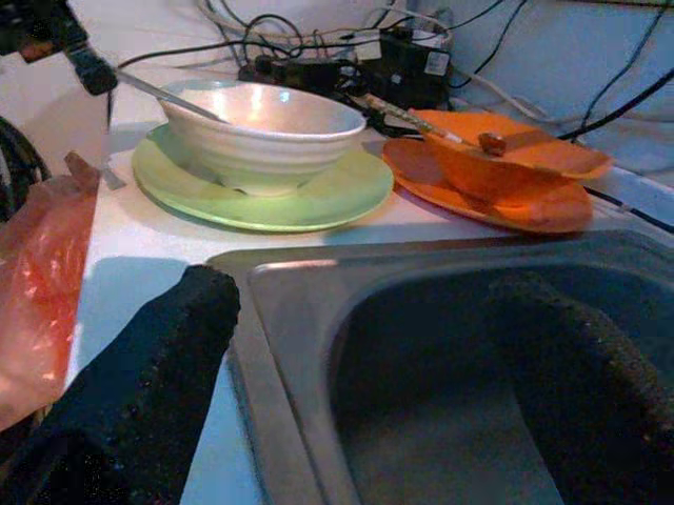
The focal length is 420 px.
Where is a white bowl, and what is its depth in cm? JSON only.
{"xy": [317, 125], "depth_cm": 38.9}
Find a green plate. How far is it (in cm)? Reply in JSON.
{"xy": [348, 192], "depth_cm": 35.9}
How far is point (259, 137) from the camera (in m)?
0.28
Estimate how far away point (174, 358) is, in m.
0.07
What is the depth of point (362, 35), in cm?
72.0
